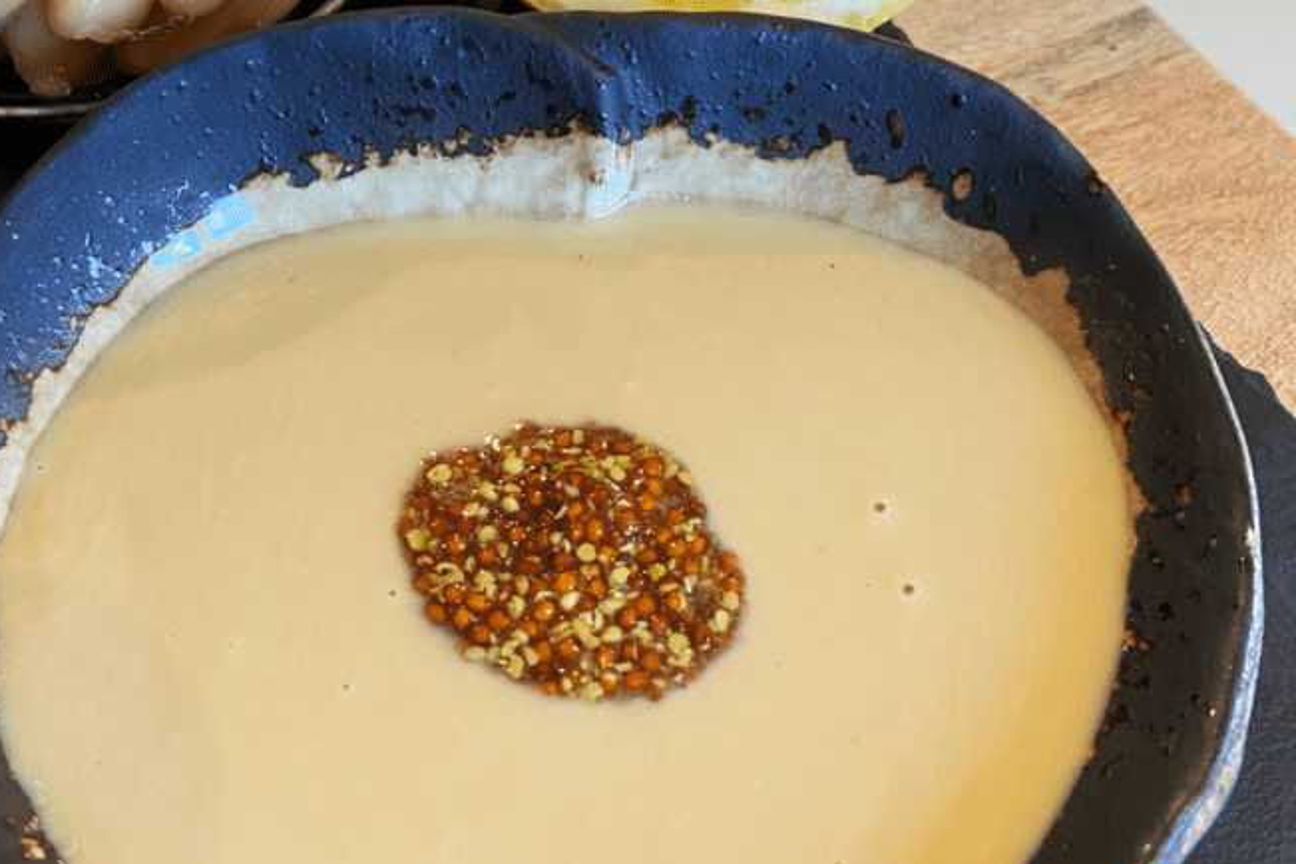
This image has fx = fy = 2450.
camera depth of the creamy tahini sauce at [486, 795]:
9.2 inches
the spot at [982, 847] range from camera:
9.1 inches
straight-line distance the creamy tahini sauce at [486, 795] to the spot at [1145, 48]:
5.3 inches
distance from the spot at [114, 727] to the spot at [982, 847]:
3.3 inches
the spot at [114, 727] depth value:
9.4 inches
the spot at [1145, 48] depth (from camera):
12.0 inches
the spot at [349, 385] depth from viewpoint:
10.2 inches
